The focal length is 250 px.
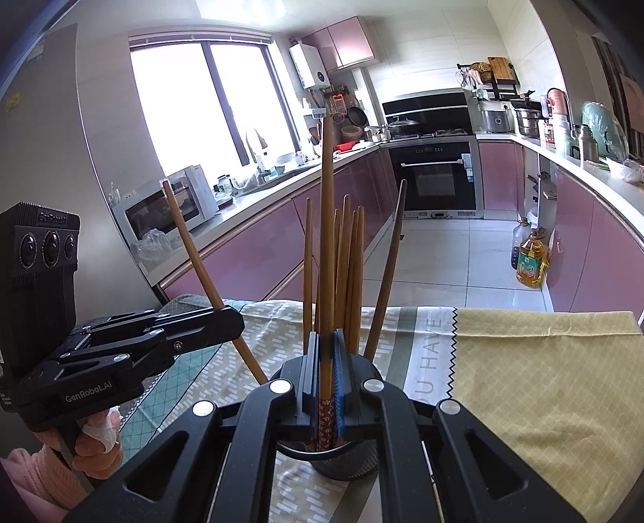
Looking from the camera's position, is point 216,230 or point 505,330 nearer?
point 505,330

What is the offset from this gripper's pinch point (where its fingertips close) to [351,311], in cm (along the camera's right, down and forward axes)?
(1.8, -1.4, 4.0)

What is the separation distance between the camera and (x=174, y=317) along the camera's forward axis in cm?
12.5

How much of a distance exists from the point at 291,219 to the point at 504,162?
1.857 meters

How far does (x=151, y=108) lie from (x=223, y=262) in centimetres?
121.1

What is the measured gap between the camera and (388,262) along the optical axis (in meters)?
0.155

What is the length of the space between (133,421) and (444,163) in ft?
7.996

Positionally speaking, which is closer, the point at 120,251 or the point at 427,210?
the point at 120,251

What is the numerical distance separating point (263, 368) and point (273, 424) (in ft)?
0.898

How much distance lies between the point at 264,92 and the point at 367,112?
116.4 cm

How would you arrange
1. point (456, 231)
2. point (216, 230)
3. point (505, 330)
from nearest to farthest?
1. point (505, 330)
2. point (216, 230)
3. point (456, 231)

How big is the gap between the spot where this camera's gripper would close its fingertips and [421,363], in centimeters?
17.3

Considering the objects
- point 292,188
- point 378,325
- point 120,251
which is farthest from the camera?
point 292,188

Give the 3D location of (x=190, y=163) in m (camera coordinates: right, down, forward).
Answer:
(-0.855, -0.742, 1.308)

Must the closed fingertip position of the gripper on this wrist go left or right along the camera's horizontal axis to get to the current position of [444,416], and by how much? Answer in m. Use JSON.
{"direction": "right", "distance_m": 0.036}

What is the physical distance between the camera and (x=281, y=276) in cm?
111.9

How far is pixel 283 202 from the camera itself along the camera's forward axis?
43.19 inches

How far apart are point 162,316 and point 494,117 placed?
252.6cm

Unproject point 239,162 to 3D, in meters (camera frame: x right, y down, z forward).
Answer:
(-0.638, -0.885, 1.655)

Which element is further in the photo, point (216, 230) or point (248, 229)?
point (248, 229)

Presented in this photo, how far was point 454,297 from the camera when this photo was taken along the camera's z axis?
1309mm

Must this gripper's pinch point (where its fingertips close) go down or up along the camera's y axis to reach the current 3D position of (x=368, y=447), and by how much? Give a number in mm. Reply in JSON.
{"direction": "down", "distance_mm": 82}

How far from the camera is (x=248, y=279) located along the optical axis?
95.6 cm

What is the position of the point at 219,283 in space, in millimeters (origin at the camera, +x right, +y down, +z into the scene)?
(-374, 17, 834)

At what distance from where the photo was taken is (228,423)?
6.7 cm

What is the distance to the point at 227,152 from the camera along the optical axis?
5.096 feet

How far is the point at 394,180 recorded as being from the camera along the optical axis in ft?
7.112
